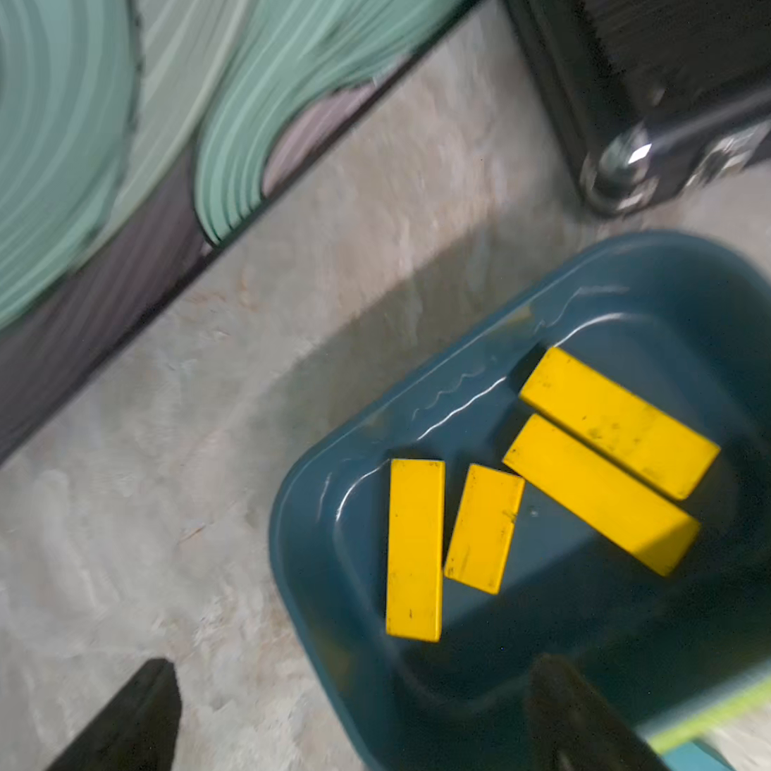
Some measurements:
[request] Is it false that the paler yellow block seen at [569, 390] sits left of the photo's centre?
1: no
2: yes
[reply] 2: yes
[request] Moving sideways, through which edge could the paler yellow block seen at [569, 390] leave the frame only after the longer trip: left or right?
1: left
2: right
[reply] 1: left
